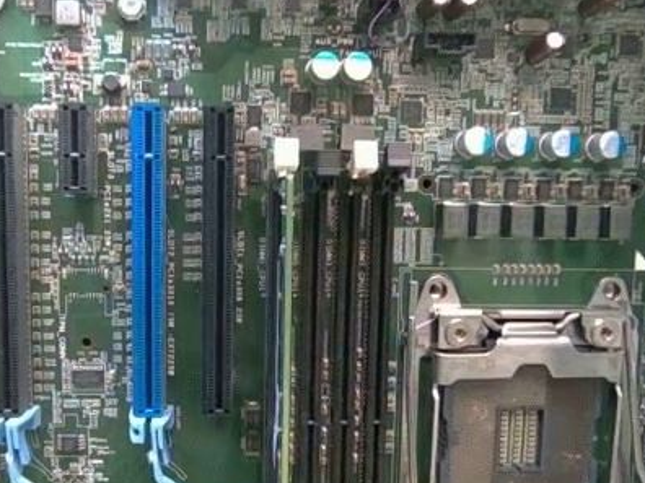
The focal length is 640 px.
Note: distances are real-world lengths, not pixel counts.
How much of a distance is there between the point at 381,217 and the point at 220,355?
64 millimetres

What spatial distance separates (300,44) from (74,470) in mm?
148

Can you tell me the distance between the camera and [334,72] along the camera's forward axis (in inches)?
7.40

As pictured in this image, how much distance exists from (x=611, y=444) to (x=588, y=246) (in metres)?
0.065

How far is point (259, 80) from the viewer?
0.632 feet

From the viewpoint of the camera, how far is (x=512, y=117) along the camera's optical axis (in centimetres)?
20.6

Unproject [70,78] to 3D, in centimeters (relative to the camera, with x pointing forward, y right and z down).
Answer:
(18.4, -7.4, -4.8)

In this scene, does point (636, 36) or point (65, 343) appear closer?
point (65, 343)

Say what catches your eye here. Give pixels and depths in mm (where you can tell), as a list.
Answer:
- empty socket [525,431]: 209 mm
- ram [287,334]

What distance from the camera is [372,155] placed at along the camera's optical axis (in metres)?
0.180

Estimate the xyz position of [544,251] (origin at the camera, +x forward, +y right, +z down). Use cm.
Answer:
(21.0, 6.9, 0.3)

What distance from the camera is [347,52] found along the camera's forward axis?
0.645ft

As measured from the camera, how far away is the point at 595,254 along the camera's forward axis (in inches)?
8.36

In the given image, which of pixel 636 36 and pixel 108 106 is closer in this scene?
pixel 108 106

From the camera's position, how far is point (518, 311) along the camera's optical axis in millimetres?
206

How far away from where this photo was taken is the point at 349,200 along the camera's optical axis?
0.195 meters

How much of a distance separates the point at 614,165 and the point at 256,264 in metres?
0.116
